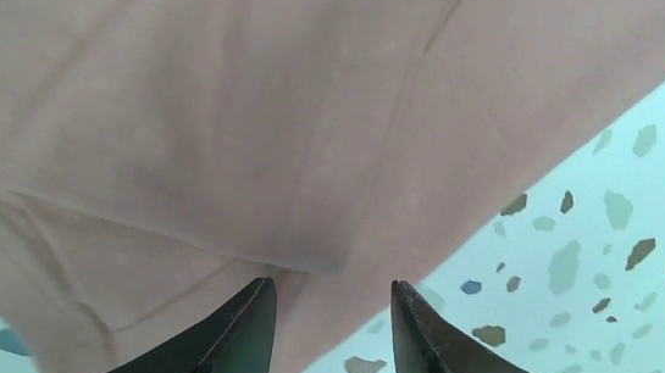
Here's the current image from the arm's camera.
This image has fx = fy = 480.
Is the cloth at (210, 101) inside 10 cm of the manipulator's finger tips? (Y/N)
Y.
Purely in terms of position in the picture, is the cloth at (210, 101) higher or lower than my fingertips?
Higher.
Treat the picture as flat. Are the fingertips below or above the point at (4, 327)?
Above.
